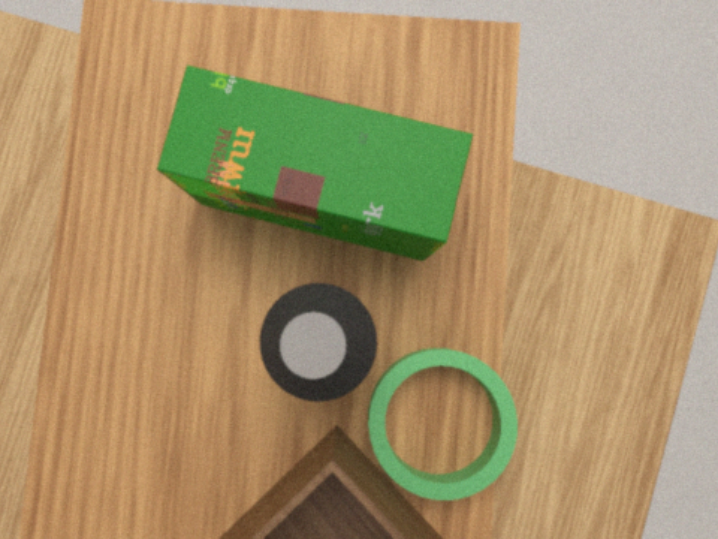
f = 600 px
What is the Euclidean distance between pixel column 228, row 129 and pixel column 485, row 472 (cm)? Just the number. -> 26.8
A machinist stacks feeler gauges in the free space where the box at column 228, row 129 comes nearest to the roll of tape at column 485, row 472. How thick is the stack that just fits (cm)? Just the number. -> 6.1
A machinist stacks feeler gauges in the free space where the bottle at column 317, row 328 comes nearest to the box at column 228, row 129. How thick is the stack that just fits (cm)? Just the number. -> 3.7
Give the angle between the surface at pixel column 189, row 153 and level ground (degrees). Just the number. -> 0
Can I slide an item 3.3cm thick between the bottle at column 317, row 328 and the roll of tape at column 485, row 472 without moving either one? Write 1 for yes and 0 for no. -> 0
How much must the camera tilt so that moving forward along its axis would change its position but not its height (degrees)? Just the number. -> 85
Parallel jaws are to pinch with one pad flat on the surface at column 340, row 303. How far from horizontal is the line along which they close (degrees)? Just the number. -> 32
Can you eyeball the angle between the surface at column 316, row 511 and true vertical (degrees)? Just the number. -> 90
